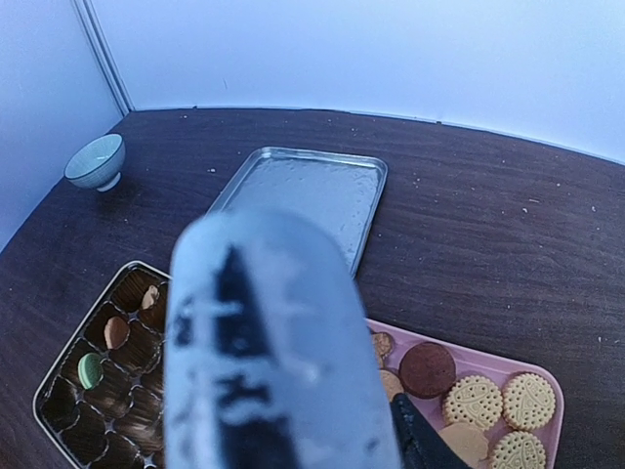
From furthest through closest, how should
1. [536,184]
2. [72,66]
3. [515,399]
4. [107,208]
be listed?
[72,66], [107,208], [536,184], [515,399]

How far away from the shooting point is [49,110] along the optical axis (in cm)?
49.2

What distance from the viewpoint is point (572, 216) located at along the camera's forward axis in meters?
0.325

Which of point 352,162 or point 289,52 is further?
point 289,52

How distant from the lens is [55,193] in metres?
0.484

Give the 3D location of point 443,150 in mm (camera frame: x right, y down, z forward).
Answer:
(173, -111, 423)

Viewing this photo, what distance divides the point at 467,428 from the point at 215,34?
636 mm

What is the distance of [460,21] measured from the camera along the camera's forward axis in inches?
14.21

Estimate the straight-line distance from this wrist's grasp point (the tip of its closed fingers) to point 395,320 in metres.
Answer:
0.197

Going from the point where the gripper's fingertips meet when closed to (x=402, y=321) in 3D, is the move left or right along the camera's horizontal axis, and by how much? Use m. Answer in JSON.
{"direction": "right", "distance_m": 0.072}

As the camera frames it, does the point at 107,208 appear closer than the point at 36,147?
Yes

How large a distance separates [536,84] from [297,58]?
376mm

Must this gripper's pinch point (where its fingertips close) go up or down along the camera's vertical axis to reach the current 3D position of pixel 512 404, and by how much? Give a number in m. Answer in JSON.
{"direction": "down", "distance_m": 0.076}

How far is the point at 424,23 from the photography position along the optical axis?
1.260 ft

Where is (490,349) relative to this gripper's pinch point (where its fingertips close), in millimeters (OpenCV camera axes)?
(147, 46, 153)

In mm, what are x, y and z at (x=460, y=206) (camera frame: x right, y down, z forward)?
(163, -29, 354)

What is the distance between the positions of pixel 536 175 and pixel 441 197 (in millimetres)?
156

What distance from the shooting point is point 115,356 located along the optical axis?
0.756 feet

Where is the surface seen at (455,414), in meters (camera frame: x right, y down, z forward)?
(0.101, 0.134, 0.203)

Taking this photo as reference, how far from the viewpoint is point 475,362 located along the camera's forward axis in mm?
234

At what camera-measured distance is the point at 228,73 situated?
54.8 centimetres

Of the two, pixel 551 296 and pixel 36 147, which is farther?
pixel 36 147

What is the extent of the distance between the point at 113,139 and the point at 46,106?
0.241 m

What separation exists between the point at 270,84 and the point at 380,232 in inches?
14.10

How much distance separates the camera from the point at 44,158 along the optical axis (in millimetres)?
506

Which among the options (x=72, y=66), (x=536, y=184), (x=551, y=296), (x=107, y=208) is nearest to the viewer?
(x=551, y=296)

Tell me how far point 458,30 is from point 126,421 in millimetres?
579
